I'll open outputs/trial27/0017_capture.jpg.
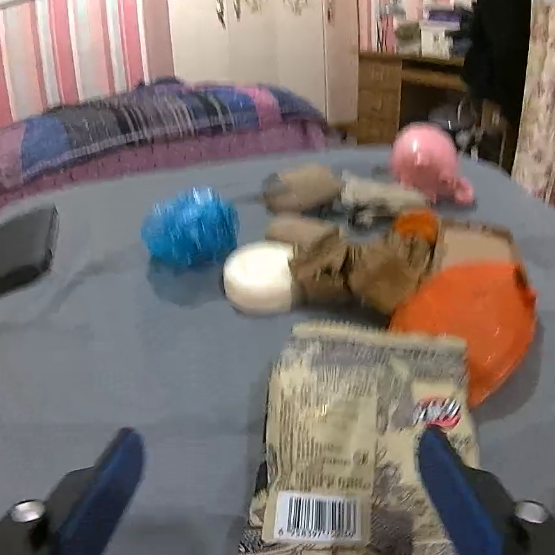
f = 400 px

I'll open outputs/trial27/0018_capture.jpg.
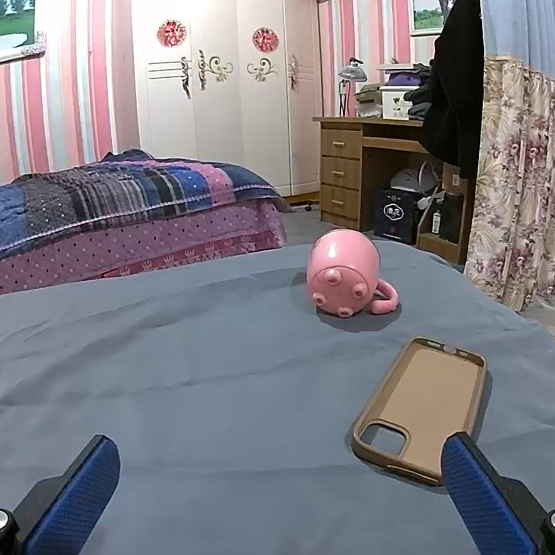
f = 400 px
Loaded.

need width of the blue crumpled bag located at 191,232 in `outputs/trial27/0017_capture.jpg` Around 7.5 cm across.
